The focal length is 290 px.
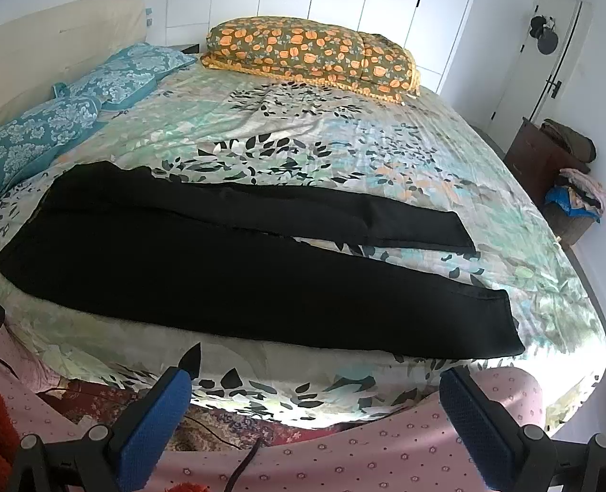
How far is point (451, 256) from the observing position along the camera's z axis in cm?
48.3

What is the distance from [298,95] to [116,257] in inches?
35.29

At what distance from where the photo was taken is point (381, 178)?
645mm

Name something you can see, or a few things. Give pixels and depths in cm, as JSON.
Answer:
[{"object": "orange-patterned pillow", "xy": [309, 52], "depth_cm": 102.3}, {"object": "floral sheet", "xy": [358, 148], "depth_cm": 73.4}]

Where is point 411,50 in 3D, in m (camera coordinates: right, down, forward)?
(0.837, -1.616, 1.869)

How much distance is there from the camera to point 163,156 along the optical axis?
2.081ft

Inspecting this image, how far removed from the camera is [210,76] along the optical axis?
3.742ft

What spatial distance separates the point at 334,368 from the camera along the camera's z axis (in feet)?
1.056

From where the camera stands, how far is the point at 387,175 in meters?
0.658

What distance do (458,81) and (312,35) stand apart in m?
2.124

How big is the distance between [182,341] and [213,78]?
1.222 m

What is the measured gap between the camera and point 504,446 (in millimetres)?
54

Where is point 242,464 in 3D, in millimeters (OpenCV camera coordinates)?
(-44, 149, 159)

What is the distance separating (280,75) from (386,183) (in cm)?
86.0

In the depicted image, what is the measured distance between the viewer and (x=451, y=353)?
338 millimetres

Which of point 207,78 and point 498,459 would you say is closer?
point 498,459

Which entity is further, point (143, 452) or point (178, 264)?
point (178, 264)

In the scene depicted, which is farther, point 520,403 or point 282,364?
point 282,364
